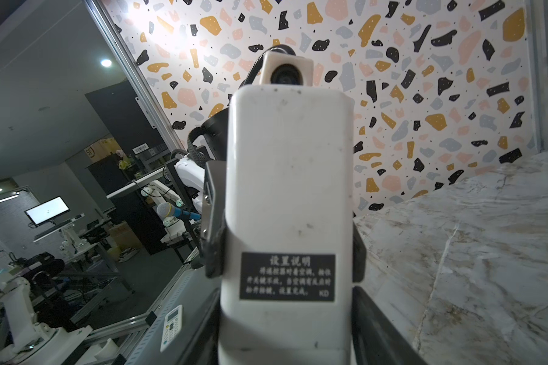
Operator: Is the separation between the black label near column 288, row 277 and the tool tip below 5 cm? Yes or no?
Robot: Yes.
